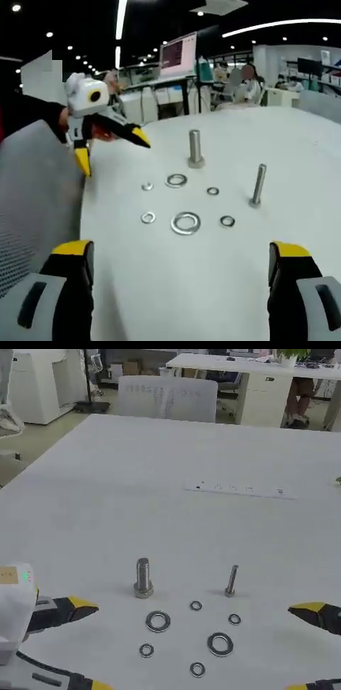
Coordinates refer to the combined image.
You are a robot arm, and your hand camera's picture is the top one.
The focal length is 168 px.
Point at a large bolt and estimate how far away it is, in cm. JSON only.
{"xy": [194, 148], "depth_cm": 29.4}
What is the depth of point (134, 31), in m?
3.227
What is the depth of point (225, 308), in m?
0.103
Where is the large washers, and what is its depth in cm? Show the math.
Pixel: (185, 223)
Endpoints: (170, 223), (200, 223)
Apparent size = 200 - 170 = 30 px
Real size ~ 3.7 cm
Depth = focal length * real size / apparent size = 168 * 3.7 / 30 = 20.7 cm
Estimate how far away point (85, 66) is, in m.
3.802
